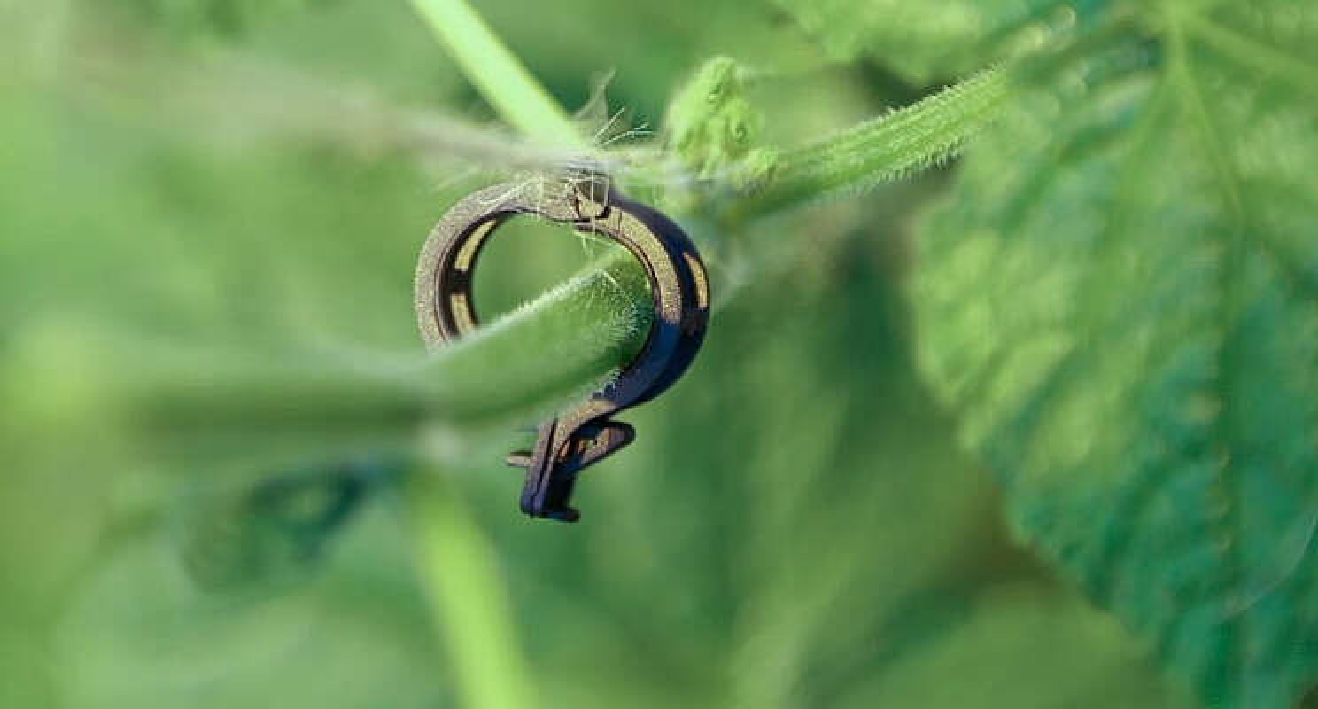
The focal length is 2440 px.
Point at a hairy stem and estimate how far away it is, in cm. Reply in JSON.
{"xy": [884, 144], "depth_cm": 20.7}
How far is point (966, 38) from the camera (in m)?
0.220
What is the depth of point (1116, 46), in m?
0.224
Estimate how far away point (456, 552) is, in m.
0.257
